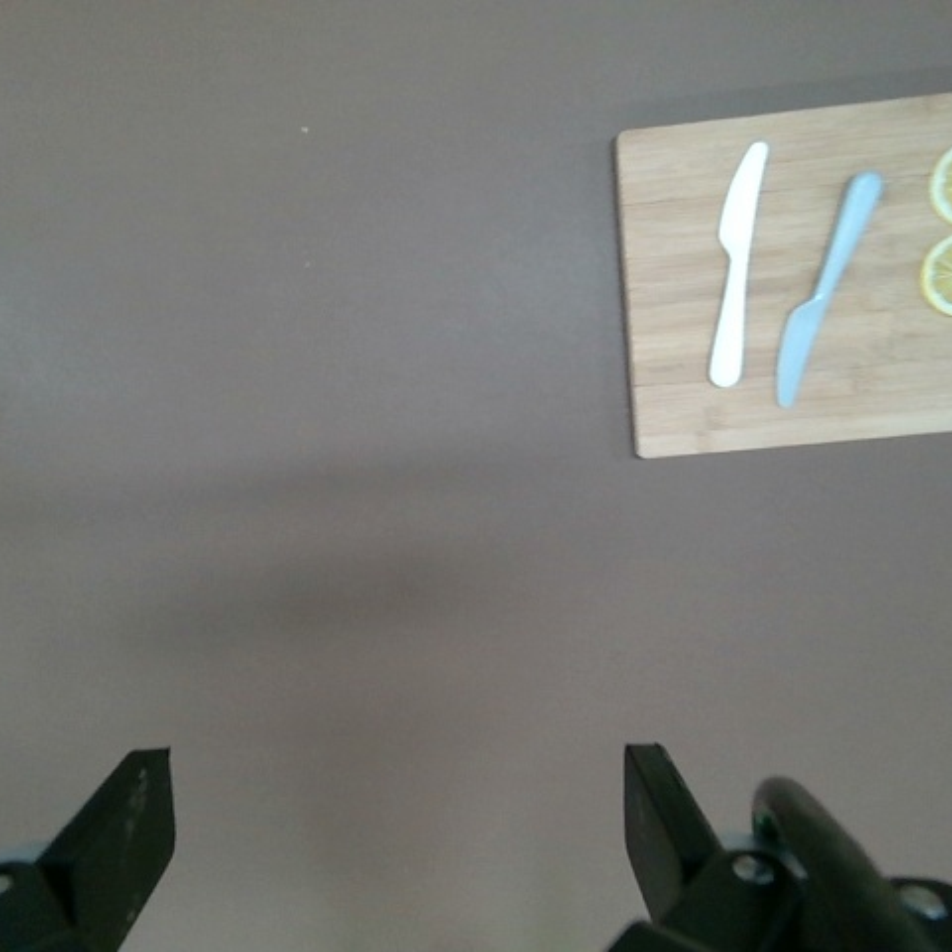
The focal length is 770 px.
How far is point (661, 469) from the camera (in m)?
0.599
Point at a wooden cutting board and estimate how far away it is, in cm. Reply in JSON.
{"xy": [895, 367], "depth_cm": 56.9}
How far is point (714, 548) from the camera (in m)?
0.607
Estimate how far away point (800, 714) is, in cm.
62.4
